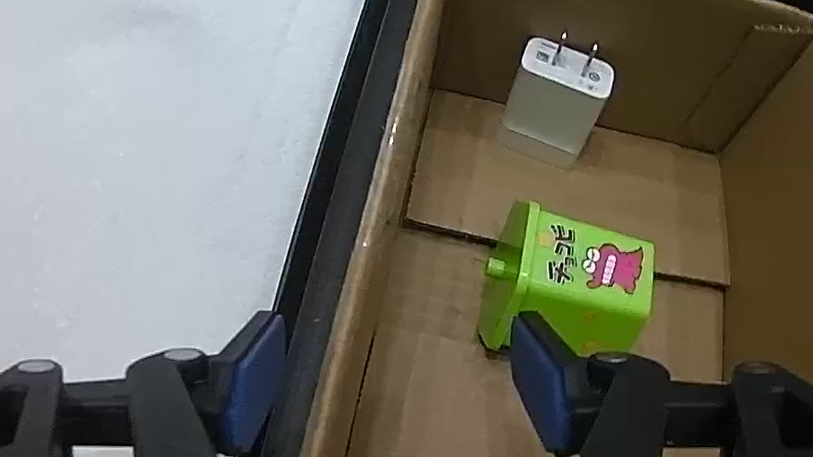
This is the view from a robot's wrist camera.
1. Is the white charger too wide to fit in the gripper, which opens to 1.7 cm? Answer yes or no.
Yes
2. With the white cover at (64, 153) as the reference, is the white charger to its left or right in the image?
right
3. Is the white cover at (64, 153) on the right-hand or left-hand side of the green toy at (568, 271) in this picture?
left
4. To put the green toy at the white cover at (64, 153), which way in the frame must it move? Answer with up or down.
up
